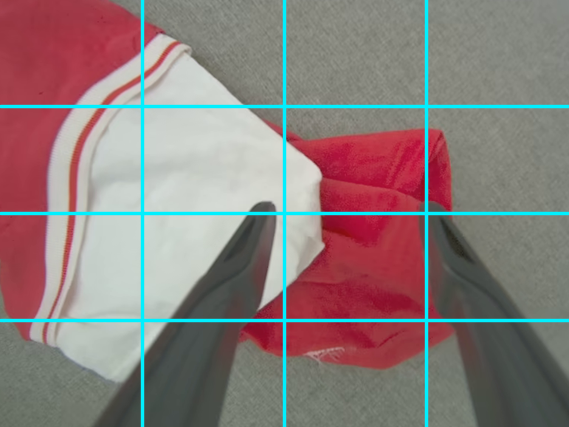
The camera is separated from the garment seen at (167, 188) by 17.4 cm.
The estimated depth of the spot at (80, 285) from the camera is 18.2 cm.
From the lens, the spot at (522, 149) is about 21.2 cm away.
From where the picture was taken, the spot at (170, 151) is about 17.2 cm away.
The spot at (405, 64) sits 20.8 cm from the camera.
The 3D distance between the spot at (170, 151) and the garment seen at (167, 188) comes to 1.7 cm.
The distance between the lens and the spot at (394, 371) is 20.9 cm.
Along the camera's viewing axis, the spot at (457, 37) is 21.1 cm out.
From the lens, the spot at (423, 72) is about 20.8 cm away.
